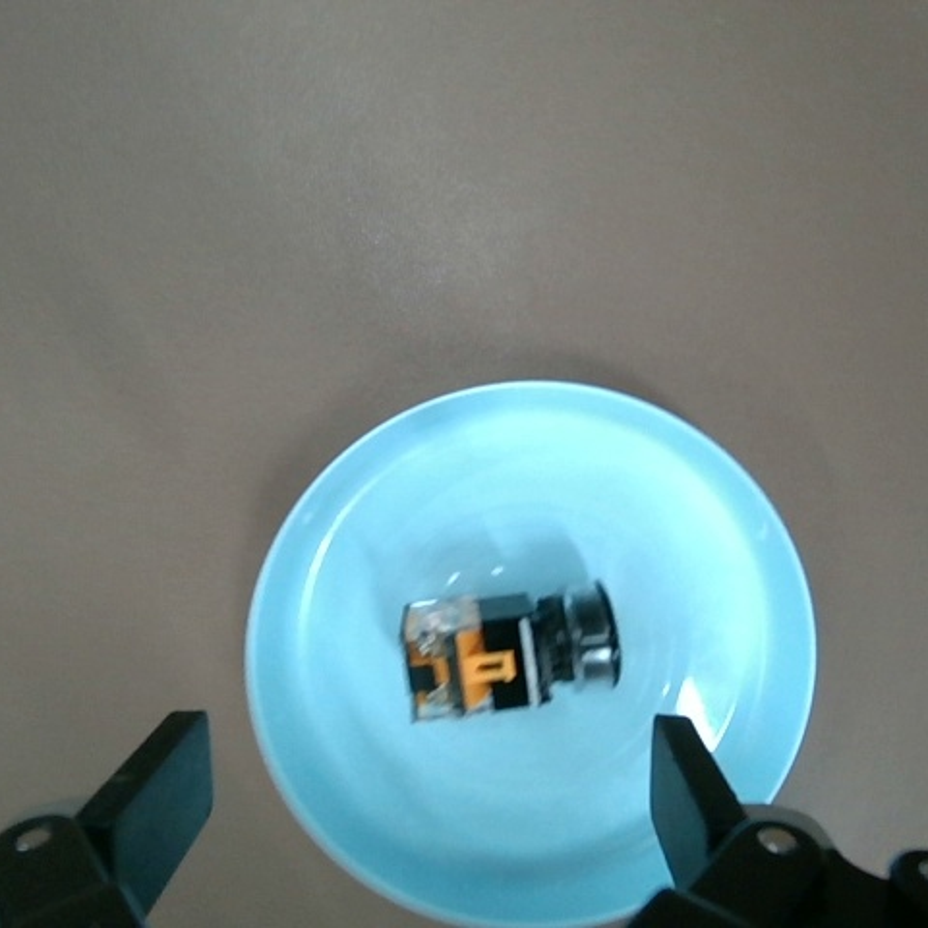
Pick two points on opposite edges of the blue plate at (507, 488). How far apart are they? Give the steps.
Physical span ≈ 18.9 cm
Opposite edges: (308, 828), (746, 471)
Span in the image = √((746 - 308)² + (828 - 471)²) = 565 px
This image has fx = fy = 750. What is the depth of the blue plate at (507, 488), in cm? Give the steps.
Depth = focal length · physical span / span in the image = 750 · 18.9 / 565 = 25.1 cm
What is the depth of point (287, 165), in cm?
25.0
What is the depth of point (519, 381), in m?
0.258
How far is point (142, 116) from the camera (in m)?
0.248
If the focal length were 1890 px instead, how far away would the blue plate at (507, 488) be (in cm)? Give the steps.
Depth = focal length · physical span / span in the image = 1890 · 18.9 / 565 = 63.2 cm
